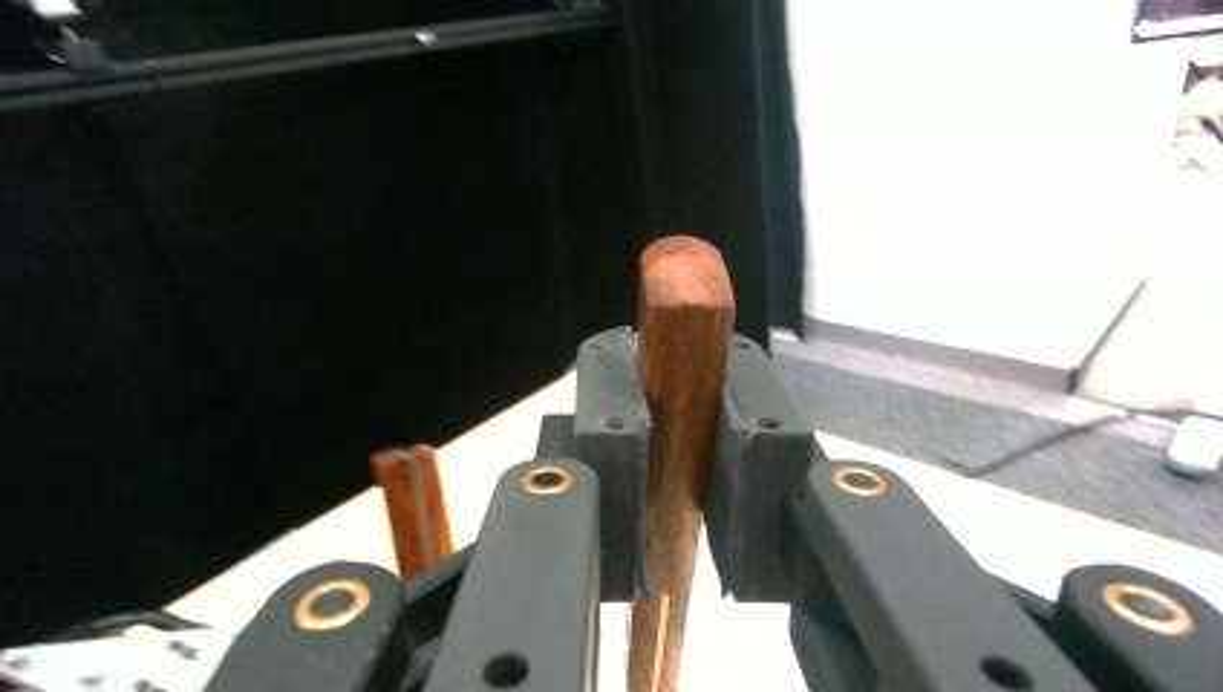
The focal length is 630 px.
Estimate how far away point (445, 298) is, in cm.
127.1
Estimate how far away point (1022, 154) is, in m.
1.441
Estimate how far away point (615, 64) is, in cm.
126.2
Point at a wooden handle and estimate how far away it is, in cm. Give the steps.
Position in the image: (405, 468)
Edge pixels: (391, 516), (441, 503)
Size in the image = √((441 - 391)² + (516 - 503)²) = 52 px
Real size ≈ 2.0 cm
Depth = focal length · real size / size in the image = 630 · 2.0 / 52 = 24.2 cm
